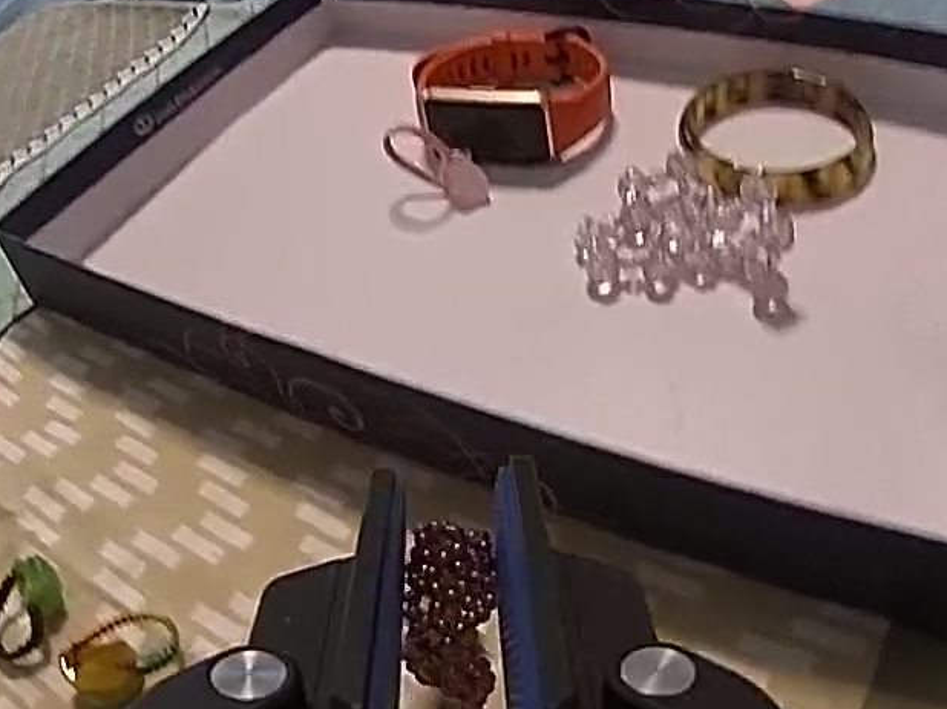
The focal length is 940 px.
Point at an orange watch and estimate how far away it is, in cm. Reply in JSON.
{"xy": [509, 100], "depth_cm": 28.7}
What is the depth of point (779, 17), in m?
0.294
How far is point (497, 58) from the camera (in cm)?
33.7
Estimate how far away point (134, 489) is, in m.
0.231
